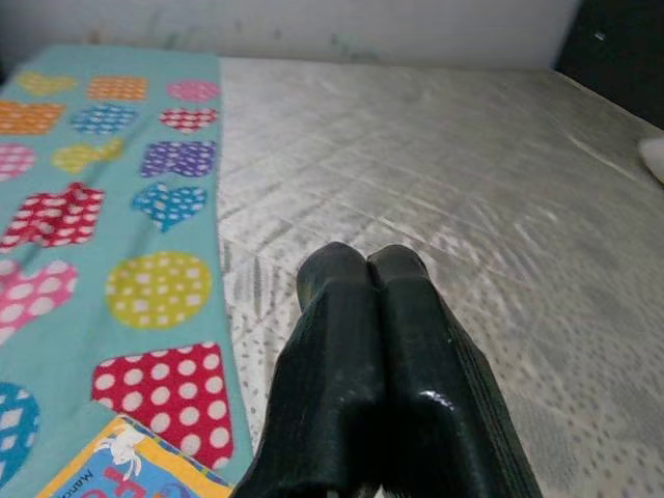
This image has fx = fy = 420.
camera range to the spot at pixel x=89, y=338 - 48 centimeters
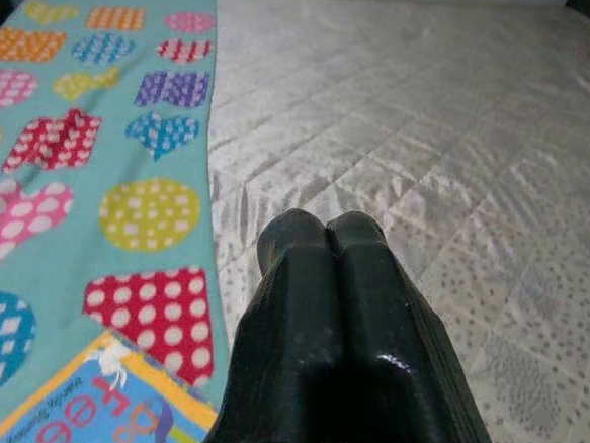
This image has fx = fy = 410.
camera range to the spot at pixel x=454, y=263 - 54 centimeters
